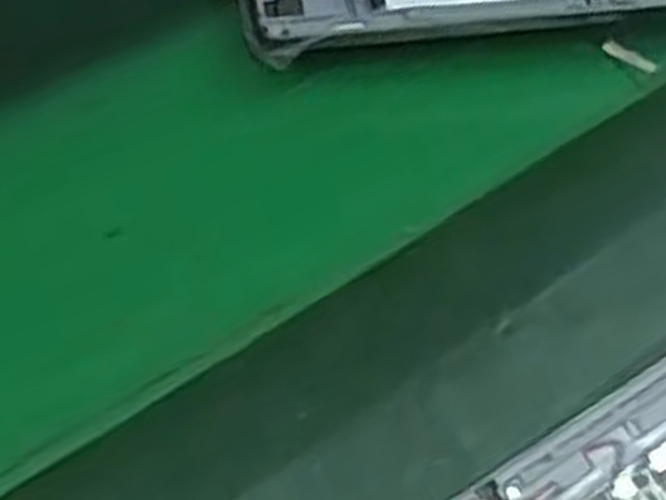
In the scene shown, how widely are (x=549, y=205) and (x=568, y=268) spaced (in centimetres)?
2.4

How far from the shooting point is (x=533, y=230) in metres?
0.385

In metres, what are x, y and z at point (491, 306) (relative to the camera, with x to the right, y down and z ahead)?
(0.052, 0.018, 0.371)

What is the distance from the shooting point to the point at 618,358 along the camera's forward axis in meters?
0.361

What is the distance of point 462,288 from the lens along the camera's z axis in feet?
1.222

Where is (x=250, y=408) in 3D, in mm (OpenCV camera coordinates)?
(-24, 46, 352)

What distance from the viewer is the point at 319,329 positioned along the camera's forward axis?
1.194 feet

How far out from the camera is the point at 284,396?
1.167ft

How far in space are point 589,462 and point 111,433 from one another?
0.163 metres

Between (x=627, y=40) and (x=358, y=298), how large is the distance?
160mm

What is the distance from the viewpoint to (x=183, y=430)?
34.7 centimetres

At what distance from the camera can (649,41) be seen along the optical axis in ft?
1.413

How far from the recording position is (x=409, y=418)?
349 millimetres

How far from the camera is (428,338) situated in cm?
36.6

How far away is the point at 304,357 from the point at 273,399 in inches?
0.63

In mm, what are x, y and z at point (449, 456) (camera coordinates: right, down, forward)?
(35, 60, 341)

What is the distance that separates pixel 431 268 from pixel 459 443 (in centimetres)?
5.9
